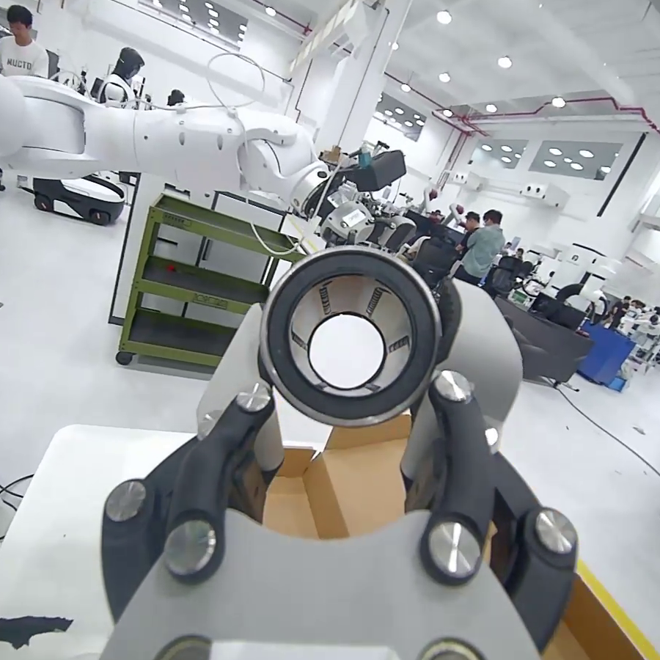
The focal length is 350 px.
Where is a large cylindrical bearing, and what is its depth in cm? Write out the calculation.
Pixel: (403, 374)
Opposite edges: (341, 425), (359, 247)
Apparent size = sqrt((359 - 341)**2 + (425 - 247)**2) = 179 px
Actual size ~ 5.0 cm
Distance from the camera = focal length * actual size / apparent size = 350 * 5.0 / 179 = 9.8 cm
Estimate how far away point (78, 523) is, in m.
0.452
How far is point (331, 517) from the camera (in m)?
0.550
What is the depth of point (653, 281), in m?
5.053
